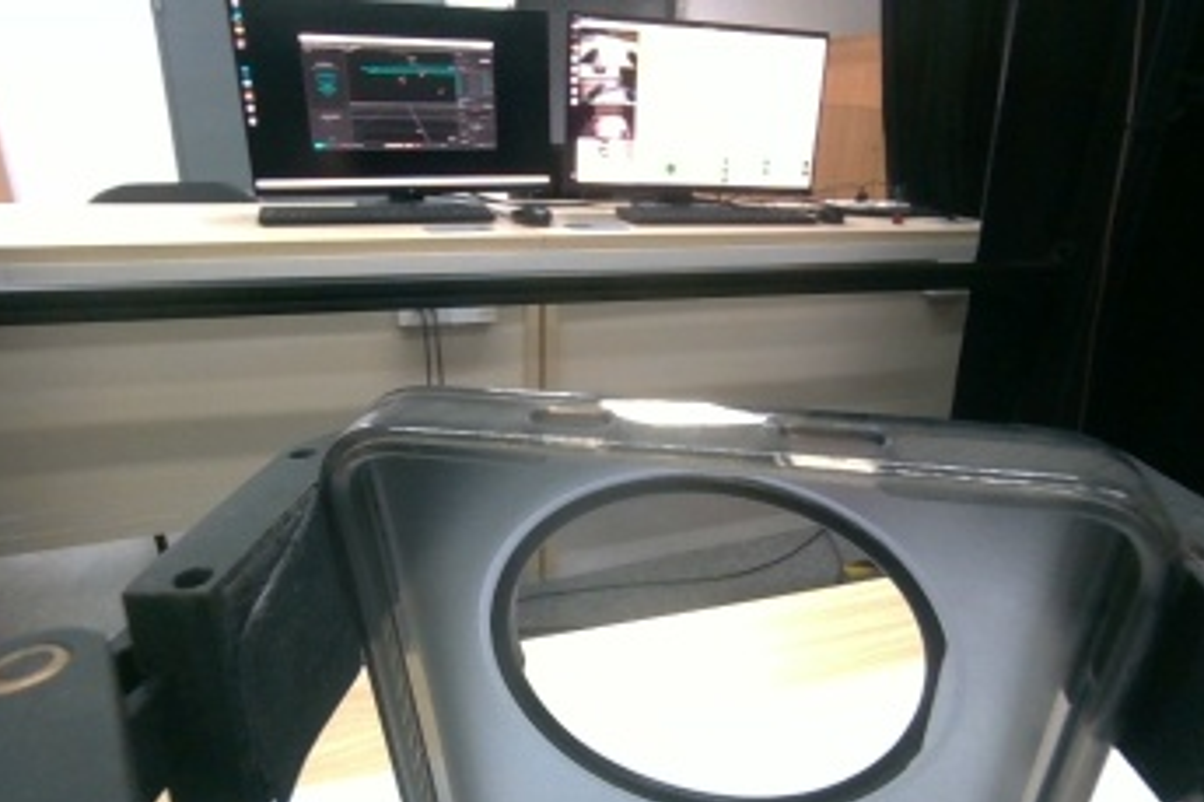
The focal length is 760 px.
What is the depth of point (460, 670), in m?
0.09
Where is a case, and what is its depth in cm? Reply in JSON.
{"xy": [1006, 520], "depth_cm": 7.2}
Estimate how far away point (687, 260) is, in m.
1.15
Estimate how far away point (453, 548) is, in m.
0.08
